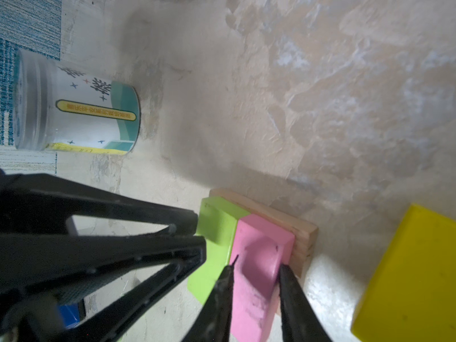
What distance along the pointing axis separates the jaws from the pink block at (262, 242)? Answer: About 8 millimetres, forward only.
